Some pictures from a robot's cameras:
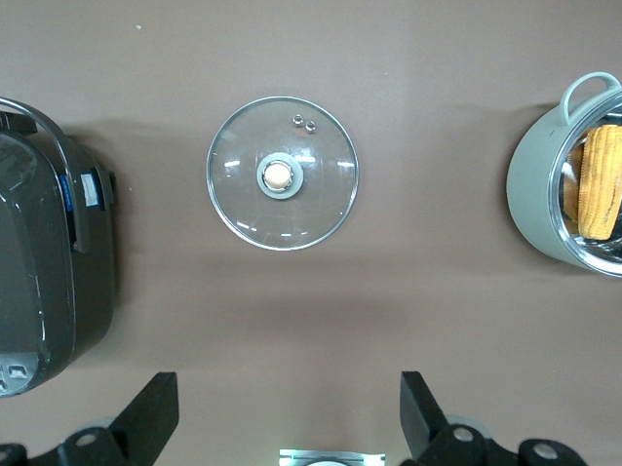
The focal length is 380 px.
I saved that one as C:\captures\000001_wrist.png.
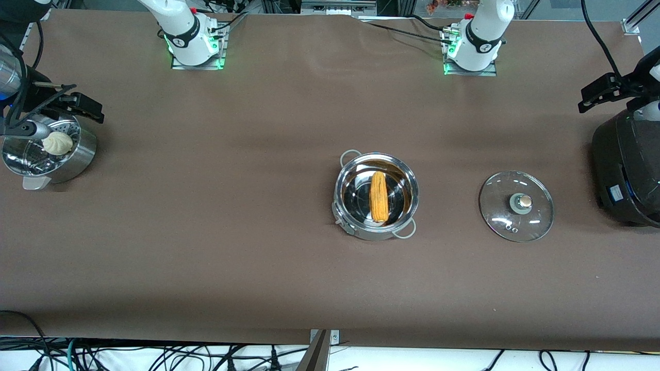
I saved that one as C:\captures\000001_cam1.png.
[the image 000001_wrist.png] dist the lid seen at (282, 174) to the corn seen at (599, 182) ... 0.428 meters
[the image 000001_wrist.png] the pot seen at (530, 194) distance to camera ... 0.512 meters
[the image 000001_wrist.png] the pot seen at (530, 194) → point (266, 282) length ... 0.416 meters
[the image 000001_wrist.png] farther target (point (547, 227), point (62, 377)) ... point (62, 377)
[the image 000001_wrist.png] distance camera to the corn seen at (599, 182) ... 0.497 meters
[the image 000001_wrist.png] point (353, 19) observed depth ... 0.558 meters
